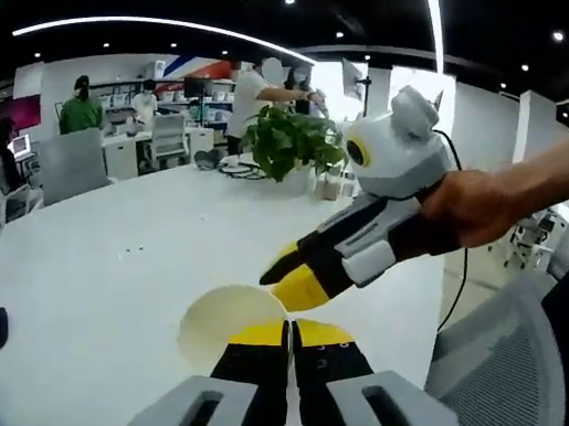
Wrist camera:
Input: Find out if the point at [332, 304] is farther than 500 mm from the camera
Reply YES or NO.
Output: NO
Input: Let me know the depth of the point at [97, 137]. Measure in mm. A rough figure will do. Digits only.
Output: 1011
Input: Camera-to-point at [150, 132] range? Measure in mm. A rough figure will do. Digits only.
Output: 2531
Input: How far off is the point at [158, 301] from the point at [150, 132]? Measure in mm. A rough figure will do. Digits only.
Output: 2913
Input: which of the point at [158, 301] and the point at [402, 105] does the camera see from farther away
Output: point at [158, 301]
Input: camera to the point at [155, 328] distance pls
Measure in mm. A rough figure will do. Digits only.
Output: 292
